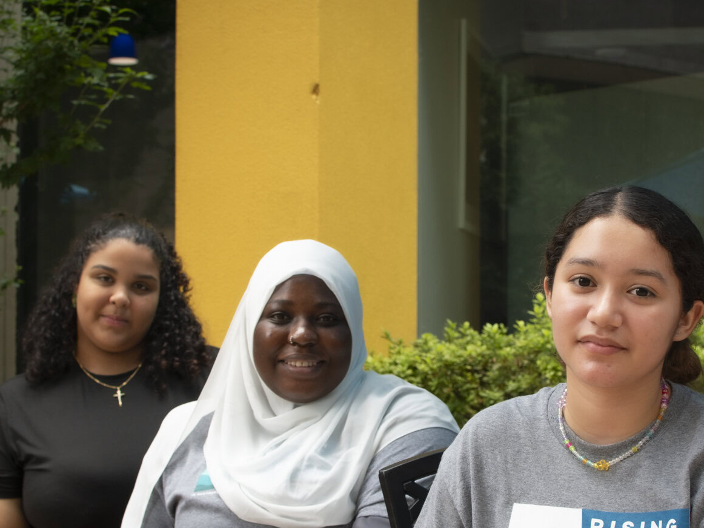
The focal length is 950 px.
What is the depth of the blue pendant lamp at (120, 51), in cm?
469.5
